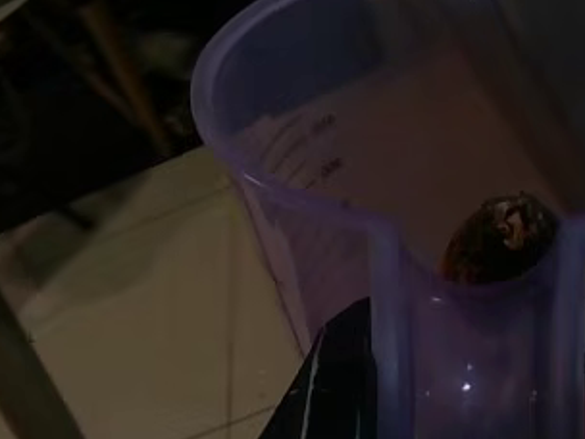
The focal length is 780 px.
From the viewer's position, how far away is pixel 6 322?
2.230 feet

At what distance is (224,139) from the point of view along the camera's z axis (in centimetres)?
11.8

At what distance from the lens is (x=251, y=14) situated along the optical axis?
0.138 metres

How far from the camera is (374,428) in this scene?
0.074 metres

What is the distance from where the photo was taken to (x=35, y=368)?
0.706m

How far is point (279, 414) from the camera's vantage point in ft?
0.261

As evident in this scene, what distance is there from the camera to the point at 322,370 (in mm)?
80

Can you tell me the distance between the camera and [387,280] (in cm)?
8.3
